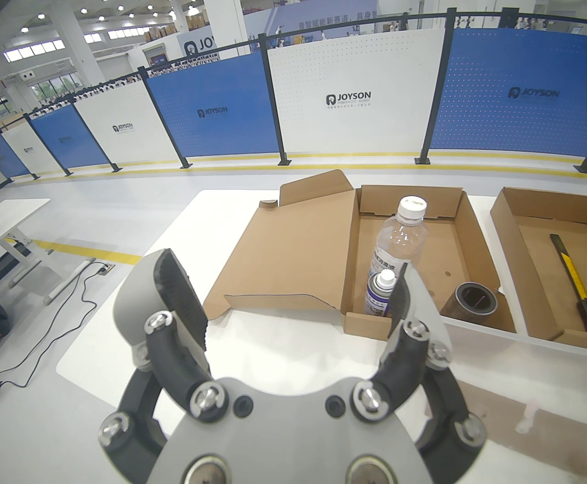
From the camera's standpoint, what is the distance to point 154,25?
2421mm

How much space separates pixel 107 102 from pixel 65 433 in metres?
3.500

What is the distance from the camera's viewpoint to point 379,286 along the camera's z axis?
10.96 inches

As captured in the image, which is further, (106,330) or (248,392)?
(106,330)

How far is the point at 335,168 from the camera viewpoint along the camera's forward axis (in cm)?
224.2

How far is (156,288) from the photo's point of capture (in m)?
0.087

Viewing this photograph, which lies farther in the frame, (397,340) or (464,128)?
(464,128)

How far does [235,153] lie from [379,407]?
9.878 feet

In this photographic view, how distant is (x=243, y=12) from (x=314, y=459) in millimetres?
3212

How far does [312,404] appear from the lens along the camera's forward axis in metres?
0.060

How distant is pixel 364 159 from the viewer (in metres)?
2.270

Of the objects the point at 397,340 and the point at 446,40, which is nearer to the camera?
the point at 397,340

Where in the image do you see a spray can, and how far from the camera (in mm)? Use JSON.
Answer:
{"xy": [379, 293], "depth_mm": 280}

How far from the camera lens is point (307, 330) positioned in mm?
363

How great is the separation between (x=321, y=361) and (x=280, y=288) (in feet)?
0.426

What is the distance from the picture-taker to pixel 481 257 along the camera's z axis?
347 millimetres

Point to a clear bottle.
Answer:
[401, 244]

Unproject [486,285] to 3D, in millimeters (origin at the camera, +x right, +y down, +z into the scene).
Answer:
(303, 52, 323)

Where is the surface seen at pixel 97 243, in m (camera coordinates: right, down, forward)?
(-1.805, -0.078, 1.993)

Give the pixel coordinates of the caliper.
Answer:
[568, 270]
